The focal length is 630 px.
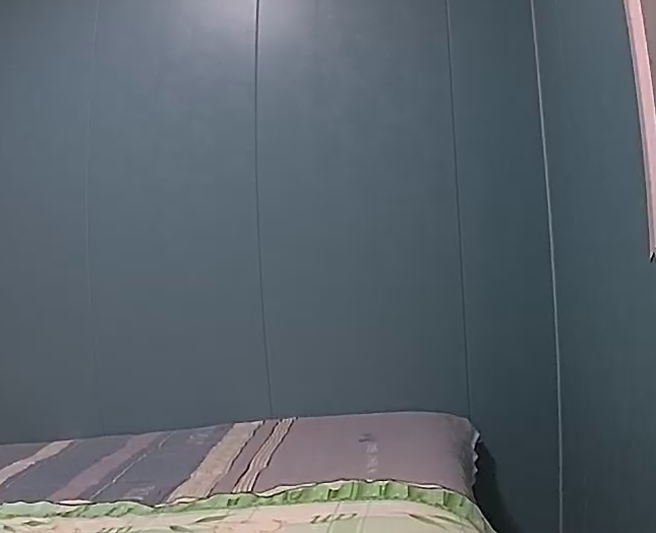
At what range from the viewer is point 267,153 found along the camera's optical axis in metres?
1.90

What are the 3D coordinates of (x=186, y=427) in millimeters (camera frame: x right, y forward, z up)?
(-456, 1894, -484)

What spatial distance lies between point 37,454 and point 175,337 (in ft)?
1.90

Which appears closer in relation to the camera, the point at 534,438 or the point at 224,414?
the point at 534,438

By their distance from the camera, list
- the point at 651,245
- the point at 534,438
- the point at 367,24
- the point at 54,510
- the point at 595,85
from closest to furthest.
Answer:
the point at 651,245, the point at 54,510, the point at 595,85, the point at 534,438, the point at 367,24

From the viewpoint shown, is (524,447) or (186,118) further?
(186,118)

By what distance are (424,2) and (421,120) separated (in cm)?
40.8

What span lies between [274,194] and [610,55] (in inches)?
41.67

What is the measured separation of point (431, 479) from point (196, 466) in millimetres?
604

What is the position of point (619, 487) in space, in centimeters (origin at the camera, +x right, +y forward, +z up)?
(60.4, 113.8, -44.9)

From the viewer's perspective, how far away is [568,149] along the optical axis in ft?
5.00

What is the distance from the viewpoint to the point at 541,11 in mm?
1709

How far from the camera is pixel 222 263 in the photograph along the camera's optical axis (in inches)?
74.82

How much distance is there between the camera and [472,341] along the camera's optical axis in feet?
5.79

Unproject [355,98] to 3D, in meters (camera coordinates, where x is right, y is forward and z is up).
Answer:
(0.067, 1.866, 0.515)

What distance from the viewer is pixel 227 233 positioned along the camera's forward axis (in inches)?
74.91

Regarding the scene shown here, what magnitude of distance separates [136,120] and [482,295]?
1246 mm

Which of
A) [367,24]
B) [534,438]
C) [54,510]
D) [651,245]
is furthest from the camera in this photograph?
[367,24]

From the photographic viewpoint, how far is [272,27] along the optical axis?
6.314 ft

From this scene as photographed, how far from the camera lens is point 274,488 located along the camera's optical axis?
105.7cm

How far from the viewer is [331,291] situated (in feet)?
6.04

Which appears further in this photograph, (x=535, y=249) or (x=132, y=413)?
(x=132, y=413)

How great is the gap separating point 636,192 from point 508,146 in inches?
30.92
